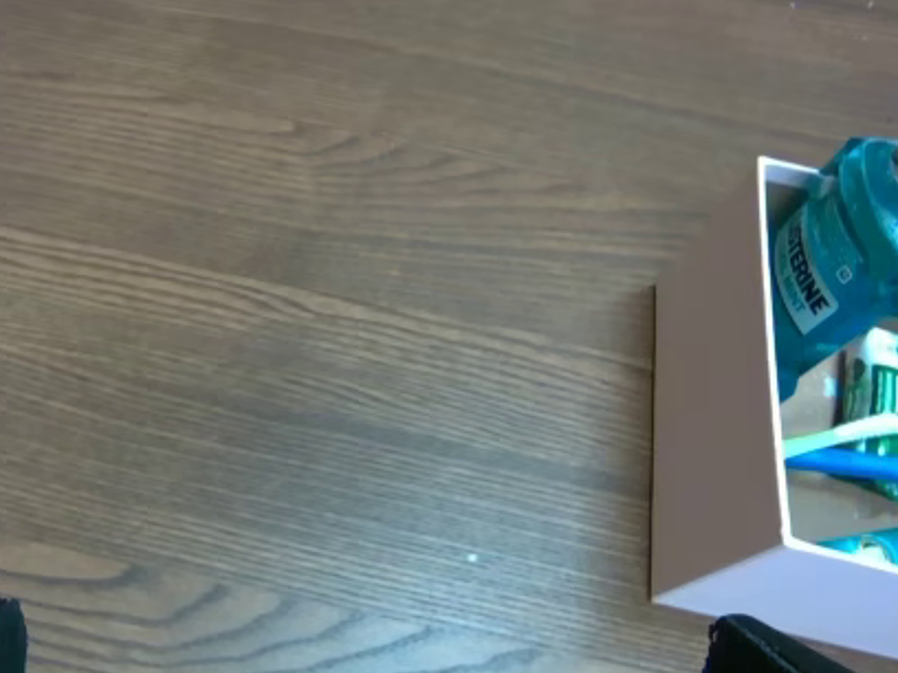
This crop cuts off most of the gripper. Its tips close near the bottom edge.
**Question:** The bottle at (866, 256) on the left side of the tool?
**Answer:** no

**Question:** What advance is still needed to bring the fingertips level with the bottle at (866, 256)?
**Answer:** 20.1 cm more.

